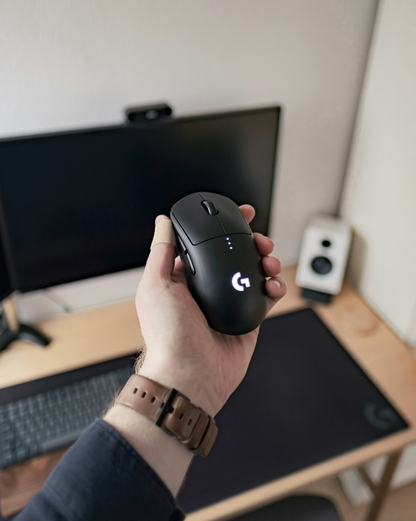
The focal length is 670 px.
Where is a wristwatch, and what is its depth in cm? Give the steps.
Location: (170, 413)
Endpoints: (126, 384), (213, 441)
Apparent span = √((213 − 126)² + (441 − 384)²) = 104 px
Actual span ≈ 7.9 cm
Depth = focal length × actual span ÷ apparent span = 670 × 7.9 ÷ 104 = 50.9 cm
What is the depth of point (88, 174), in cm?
68.3
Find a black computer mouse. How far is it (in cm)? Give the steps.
Location: (220, 261)
Endpoints: (195, 194), (246, 332)
Apparent span = √((246 − 195)² + (332 − 194)²) = 147 px
Actual span ≈ 12.1 cm
Depth = focal length × actual span ÷ apparent span = 670 × 12.1 ÷ 147 = 55.1 cm
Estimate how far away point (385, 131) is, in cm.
78.3
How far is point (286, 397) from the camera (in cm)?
71.9
